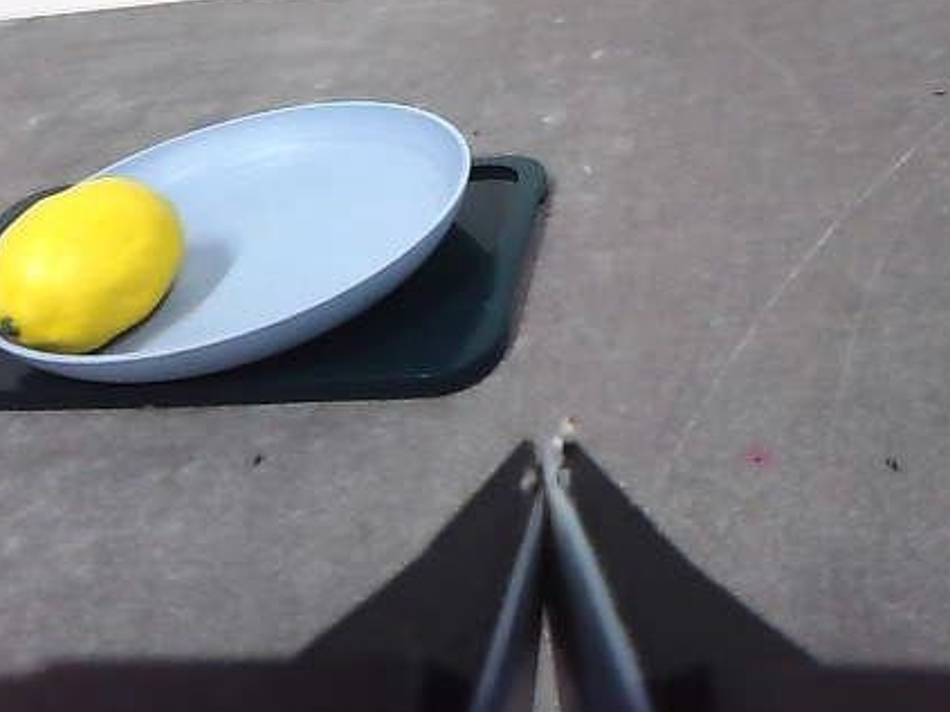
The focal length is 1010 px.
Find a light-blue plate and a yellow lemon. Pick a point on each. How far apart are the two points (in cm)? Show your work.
Light-blue plate: at (317, 207), depth ~ 44.5 cm
Yellow lemon: at (81, 259), depth ~ 35.5 cm
Offset in the image plane ~ 6.6 cm
Depth offset = 44.5 - 35.5 = 9.0 cm
Straight-line distance = sqrt(offset in the image plane**2 + depth offset**2) = sqrt(6.6**2 + 9.0**2) = 11.2 cm
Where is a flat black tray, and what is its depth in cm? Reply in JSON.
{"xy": [463, 326], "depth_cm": 36.9}
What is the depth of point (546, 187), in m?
0.460
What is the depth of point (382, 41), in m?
0.663
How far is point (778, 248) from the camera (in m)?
0.391
